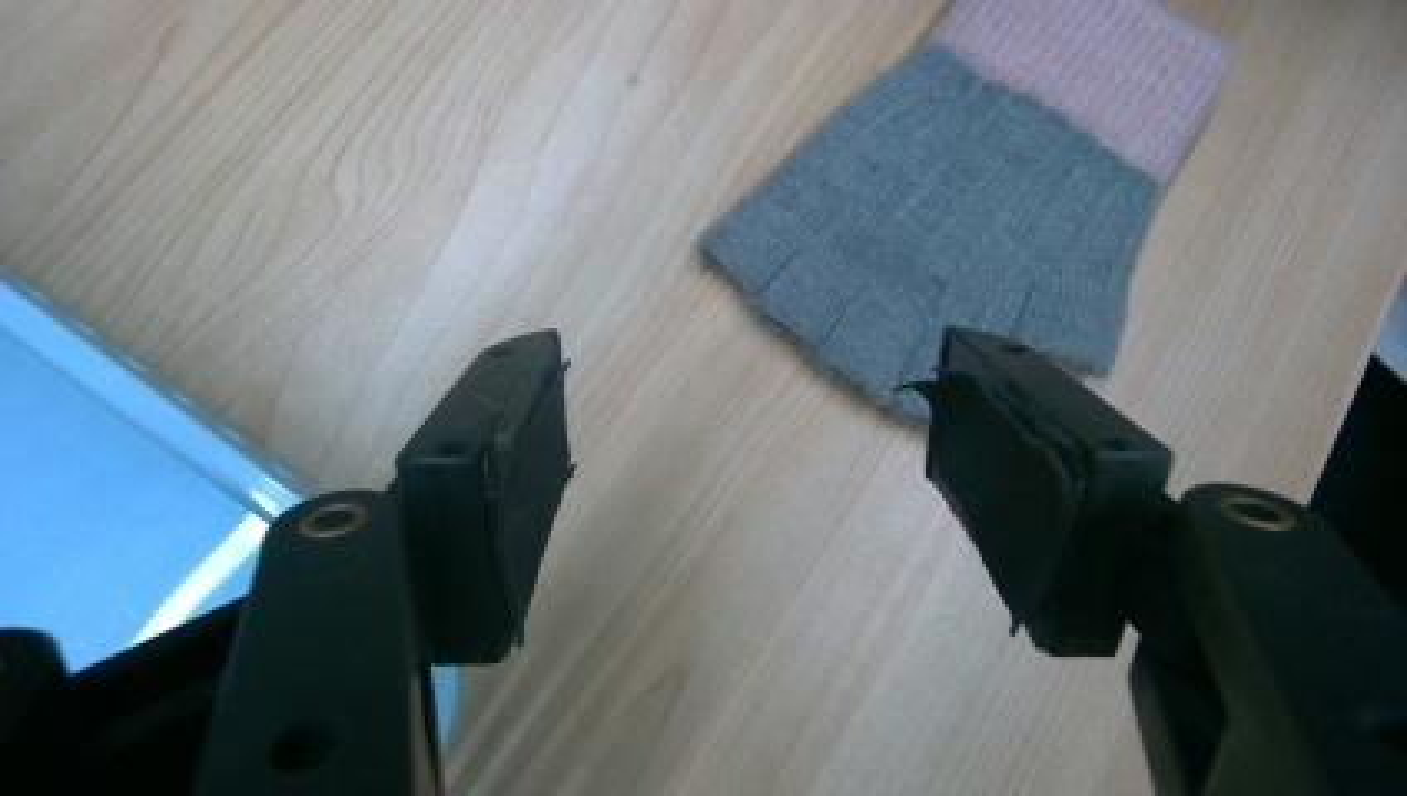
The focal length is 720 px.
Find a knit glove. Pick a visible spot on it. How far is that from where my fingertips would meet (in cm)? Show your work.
Where the fingertips would meet: at (735, 367), depth ~ 10.8 cm
Knit glove: at (954, 207), depth ~ 21.7 cm
Forward = object depth - fingertip depth = 21.7 - 10.8 = 10.9 cm
Right of the fingertips ~ 7.1 cm
Down from the fingertips ~ -5.3 cm
Distance = sqrt(forward**2 + right**2 + down**2) = sqrt(10.9**2 + 7.1**2 + (-5.3)**2) = 14.0 cm
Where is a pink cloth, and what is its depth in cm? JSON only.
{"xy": [1110, 58], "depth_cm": 23.9}
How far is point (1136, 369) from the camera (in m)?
0.211
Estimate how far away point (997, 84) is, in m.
0.231
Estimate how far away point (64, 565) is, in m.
0.174
